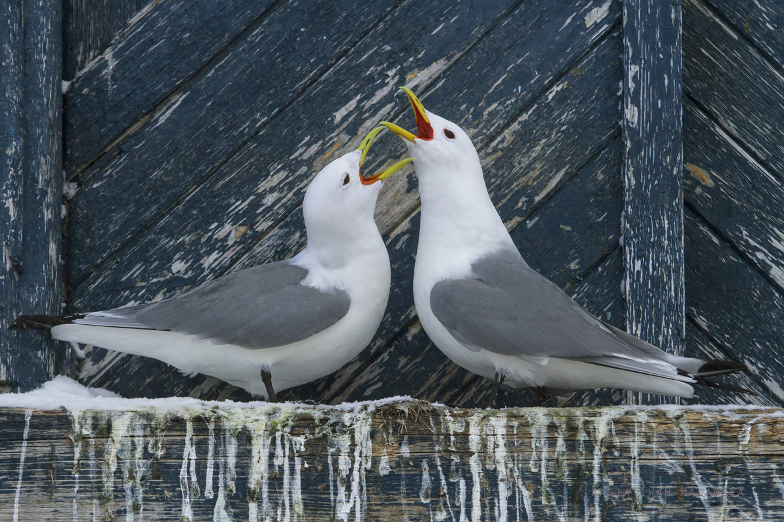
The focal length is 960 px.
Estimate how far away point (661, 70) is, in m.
0.978
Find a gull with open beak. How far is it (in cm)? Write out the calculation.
Location: (268, 299)
Edges: (14, 324), (384, 246)
Apparent size = √((384 - 14)² + (324 - 246)²) = 378 px
True size ≈ 34.0 cm
Distance = focal length · true size / apparent size = 960 · 34.0 / 378 = 86.3 cm
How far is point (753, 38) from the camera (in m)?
1.024
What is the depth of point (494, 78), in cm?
99.6
